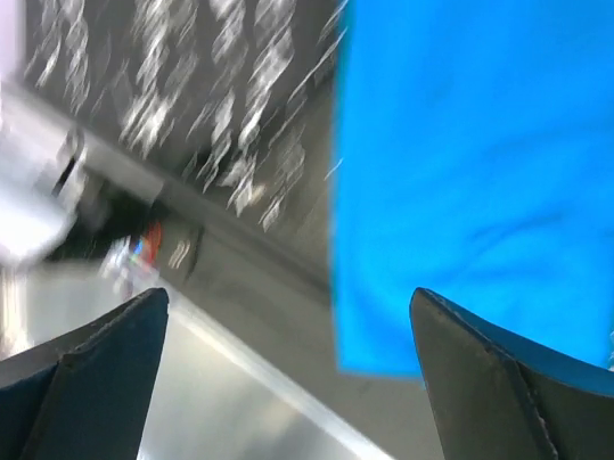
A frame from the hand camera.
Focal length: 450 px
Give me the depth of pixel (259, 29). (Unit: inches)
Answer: Pixel (259, 29) sits about 15.1 in away.
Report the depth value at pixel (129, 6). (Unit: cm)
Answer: That's 45.5 cm.
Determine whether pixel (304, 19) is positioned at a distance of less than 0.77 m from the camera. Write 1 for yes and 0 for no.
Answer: 1
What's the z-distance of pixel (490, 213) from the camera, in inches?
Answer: It's about 12.6 in away.
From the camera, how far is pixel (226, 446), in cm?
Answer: 56.8 cm, roughly.
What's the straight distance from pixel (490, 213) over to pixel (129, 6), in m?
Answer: About 0.405 m, straight-line.
